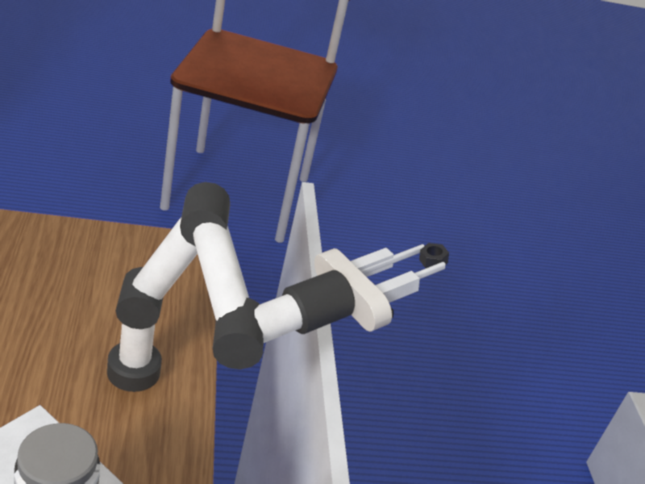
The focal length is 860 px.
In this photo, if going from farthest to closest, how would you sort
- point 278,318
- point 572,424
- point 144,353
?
point 572,424 → point 144,353 → point 278,318

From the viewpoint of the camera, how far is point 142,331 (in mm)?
1139

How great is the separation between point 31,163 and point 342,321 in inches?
45.28

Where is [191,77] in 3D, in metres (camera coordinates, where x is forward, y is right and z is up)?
(2.489, -0.378, 0.476)

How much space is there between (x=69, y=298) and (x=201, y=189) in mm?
384

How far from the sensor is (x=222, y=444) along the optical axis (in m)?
2.046

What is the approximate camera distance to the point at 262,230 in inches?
108.24

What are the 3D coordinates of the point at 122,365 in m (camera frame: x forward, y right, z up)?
(1.177, -0.273, -0.169)

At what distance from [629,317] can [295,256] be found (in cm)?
169.5

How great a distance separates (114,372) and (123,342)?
4.7 centimetres

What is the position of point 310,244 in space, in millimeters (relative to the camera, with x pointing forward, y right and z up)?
(1335, -19, -4)

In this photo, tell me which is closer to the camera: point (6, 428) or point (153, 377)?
point (6, 428)

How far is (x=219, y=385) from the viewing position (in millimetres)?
2189

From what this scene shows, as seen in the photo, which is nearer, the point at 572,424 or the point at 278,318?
the point at 278,318

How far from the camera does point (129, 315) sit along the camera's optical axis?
110.9cm

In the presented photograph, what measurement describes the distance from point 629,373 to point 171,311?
1697 millimetres

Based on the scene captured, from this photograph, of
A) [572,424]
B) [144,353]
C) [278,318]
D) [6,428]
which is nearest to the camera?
[6,428]

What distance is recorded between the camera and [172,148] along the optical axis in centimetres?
259.4

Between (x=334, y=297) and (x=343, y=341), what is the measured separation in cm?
143.0

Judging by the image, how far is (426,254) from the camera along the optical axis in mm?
1085

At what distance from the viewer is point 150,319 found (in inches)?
43.81

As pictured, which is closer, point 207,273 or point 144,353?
point 207,273

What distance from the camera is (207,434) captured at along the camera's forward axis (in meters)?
1.158
